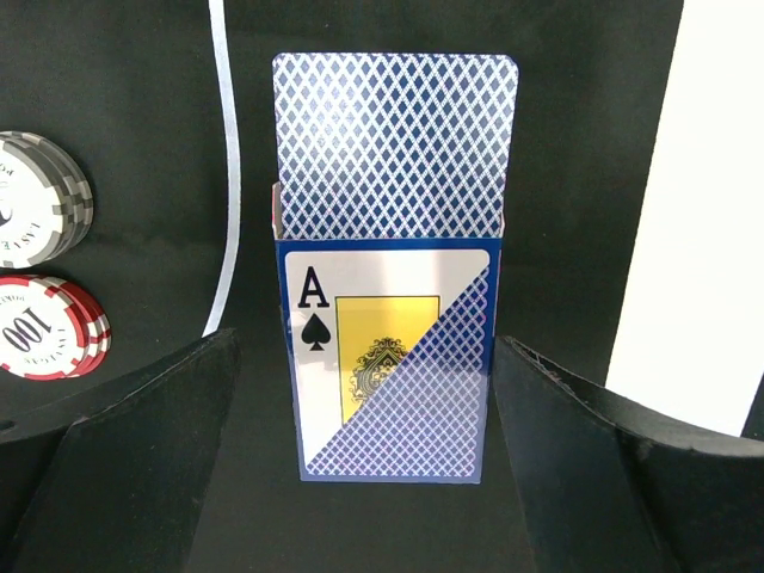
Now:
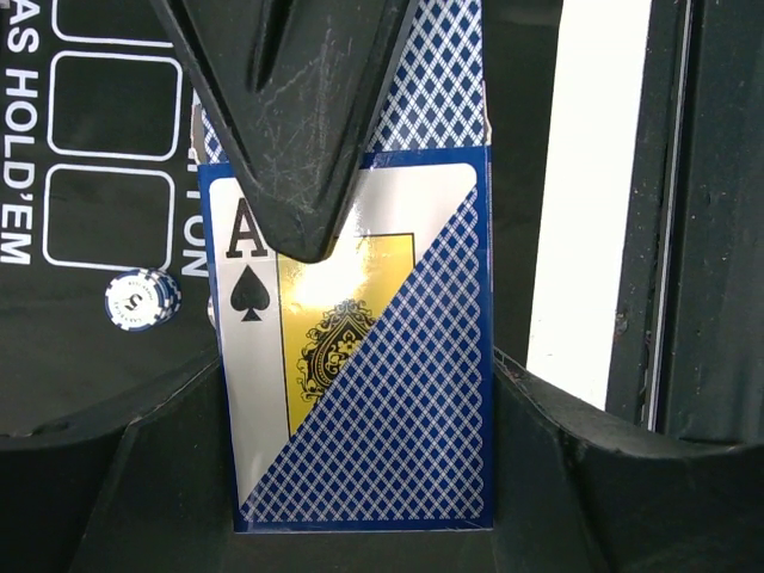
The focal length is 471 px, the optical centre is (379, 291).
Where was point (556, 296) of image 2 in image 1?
[717, 106]
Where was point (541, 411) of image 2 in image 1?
on the gripper
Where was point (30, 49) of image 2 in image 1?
out of view
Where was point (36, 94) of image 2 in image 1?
out of view
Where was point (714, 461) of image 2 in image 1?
on the gripper
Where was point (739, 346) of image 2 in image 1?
out of view
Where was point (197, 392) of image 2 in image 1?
on the gripper
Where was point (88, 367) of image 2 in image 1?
out of view
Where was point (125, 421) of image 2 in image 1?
on the gripper
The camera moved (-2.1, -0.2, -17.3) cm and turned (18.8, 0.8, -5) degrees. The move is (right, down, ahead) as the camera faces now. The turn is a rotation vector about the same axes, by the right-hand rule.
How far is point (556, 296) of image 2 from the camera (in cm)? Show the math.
In image 1: (717, 106)
Lens distortion: small
Corrected for the turn = (717, 106) rotated by (-18.8, -0.8, 5) degrees = (695, 297)
Shift in x = 695 - 556 = 139 px
Pixels from centre = 695 - 379 = 316 px
Depth = (focal length * move right - pixels from centre * move ahead) / shift = (471 * (-2.1) - 316 * (-17.3)) / 139 = (-989.1 - (-5466.8)) / 139 = 4477.7 / 139 = 32.2 cm
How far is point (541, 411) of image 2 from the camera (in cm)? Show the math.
In image 1: it moves with the camera, so can't triangulate
Depth: about 8.3 cm
